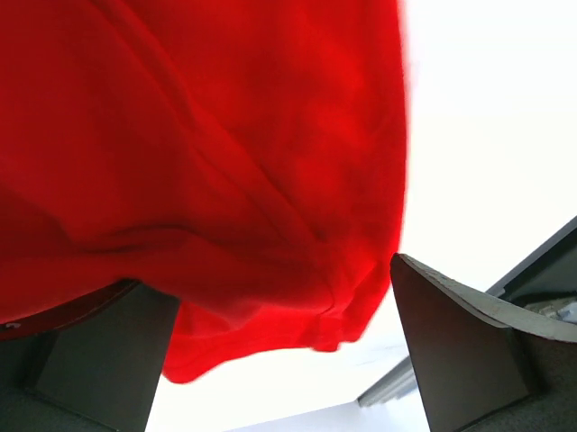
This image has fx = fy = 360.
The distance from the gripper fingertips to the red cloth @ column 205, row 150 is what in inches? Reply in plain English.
Around 2.4 inches, I'd say.

